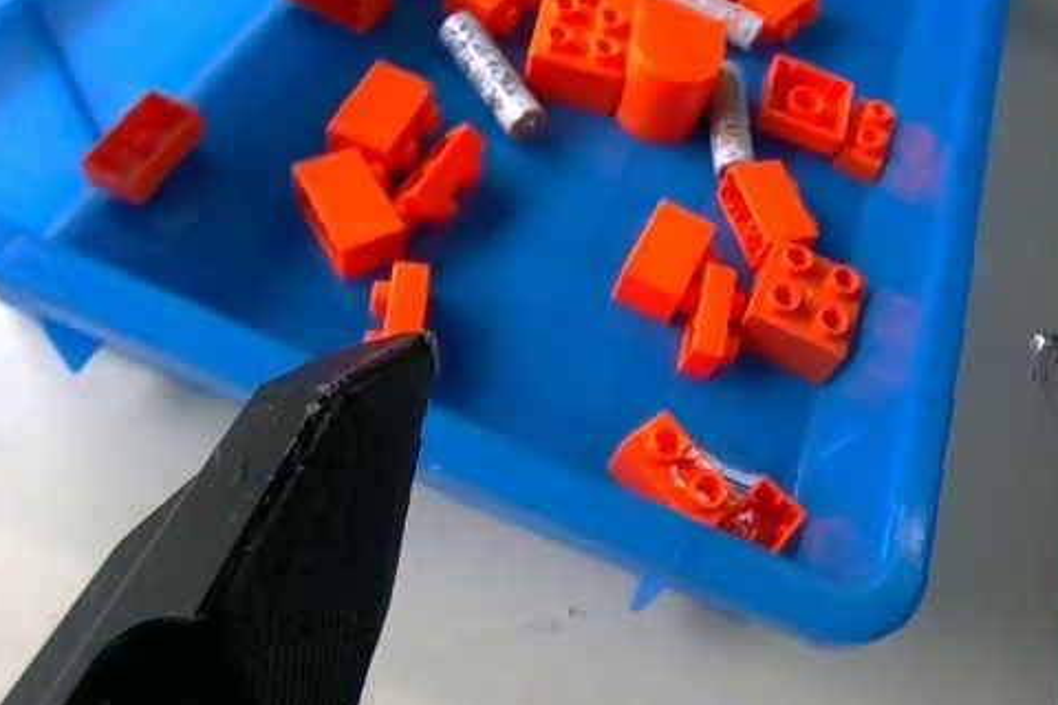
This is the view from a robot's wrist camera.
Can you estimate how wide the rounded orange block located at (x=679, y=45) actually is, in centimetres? 2.8 centimetres
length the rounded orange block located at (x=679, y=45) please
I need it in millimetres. 43 millimetres
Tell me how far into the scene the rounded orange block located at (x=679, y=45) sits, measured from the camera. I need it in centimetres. 27.1 centimetres
